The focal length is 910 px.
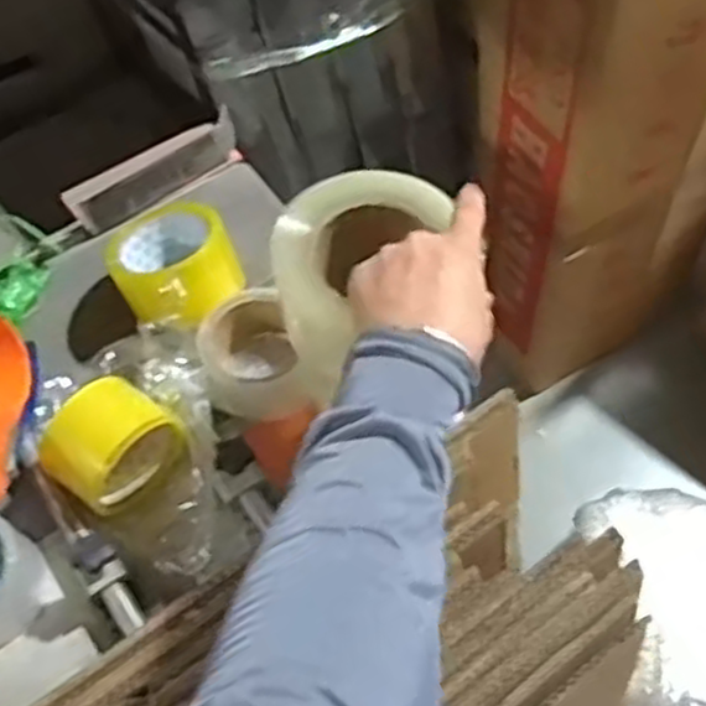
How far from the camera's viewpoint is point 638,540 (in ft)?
3.717

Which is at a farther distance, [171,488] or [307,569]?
[171,488]

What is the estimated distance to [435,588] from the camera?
0.441 m

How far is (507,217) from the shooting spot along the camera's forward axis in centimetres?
133.6

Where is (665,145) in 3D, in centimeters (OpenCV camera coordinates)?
(40.0, -26.6, 112.9)

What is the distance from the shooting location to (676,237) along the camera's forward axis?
1387 millimetres

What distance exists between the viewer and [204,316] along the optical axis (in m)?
0.771

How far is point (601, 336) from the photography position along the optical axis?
4.953 ft

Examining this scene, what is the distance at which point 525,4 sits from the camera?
102.6 cm

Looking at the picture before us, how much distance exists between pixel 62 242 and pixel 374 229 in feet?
1.273

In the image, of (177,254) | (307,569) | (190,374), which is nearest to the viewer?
(307,569)

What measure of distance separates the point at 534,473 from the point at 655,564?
17.74 inches

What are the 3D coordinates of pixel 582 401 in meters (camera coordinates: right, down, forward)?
(0.421, 0.090, 1.621)

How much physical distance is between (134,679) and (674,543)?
77.5 centimetres

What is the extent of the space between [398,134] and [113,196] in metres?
0.431

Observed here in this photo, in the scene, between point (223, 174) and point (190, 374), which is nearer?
point (190, 374)

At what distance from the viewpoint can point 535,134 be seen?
3.825 ft

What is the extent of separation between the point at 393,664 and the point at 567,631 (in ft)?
0.827

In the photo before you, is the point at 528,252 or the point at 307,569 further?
the point at 528,252

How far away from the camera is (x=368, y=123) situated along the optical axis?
114.8 cm

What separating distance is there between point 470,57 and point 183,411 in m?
0.674

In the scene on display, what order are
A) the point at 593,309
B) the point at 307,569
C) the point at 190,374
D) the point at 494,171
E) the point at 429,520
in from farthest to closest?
the point at 593,309
the point at 494,171
the point at 190,374
the point at 429,520
the point at 307,569

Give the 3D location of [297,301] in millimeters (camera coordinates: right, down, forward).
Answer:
(-33, -31, 572)
